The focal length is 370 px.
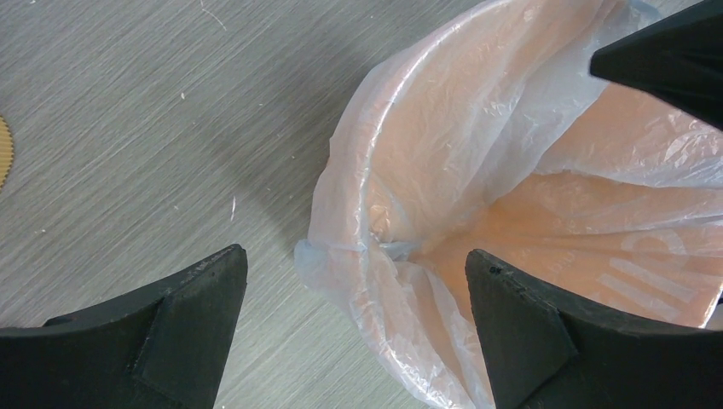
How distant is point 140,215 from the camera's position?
1.209ft

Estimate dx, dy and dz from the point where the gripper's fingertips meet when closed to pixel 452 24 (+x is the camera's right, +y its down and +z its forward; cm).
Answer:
(4.5, -10.3, 2.1)

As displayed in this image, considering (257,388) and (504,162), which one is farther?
(257,388)

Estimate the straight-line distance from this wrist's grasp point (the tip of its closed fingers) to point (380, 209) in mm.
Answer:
215

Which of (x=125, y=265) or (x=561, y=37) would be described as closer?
(x=561, y=37)

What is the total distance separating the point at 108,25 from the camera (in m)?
0.35

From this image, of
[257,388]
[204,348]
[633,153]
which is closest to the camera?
[204,348]

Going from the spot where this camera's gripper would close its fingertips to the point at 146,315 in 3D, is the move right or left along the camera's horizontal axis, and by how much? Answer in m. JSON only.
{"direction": "left", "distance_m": 0.044}

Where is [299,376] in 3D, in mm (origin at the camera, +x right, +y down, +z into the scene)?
(-71, 195, 423)

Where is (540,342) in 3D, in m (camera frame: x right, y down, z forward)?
(0.043, 0.032, 0.087)

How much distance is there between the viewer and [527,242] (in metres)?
0.34

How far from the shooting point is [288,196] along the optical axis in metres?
0.40

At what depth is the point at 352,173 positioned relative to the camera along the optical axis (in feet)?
0.55

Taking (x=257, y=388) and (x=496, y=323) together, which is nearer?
(x=496, y=323)

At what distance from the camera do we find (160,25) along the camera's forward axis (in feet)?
1.17

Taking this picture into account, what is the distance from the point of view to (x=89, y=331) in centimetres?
6.3

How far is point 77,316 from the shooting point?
0.08 meters

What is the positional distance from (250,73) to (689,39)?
1.133 feet

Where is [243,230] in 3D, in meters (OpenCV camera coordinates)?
(-0.126, 0.025, 0.392)

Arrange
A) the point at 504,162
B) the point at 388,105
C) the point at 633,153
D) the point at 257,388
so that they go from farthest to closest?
the point at 257,388, the point at 504,162, the point at 633,153, the point at 388,105

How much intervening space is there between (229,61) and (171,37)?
58 millimetres

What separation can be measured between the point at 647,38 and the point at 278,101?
1.033ft

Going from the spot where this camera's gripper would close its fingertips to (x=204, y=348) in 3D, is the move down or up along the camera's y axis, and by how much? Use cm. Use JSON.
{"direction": "down", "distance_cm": 2.4}

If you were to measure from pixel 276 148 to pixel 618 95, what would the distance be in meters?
0.30

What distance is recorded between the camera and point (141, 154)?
1.192 feet

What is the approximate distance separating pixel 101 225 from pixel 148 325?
352 mm

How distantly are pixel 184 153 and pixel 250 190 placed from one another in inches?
2.91
